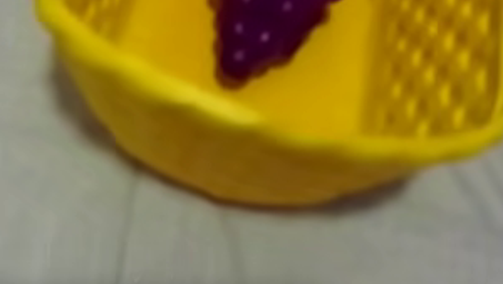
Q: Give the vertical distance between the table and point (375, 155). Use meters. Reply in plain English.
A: Its height is 0.104 m.
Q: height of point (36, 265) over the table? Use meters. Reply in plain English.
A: Its height is 0.000 m.
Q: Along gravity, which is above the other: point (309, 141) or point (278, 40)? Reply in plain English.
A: Point (309, 141) is higher.
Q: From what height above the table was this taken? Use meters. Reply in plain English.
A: It's 0.275 m up.
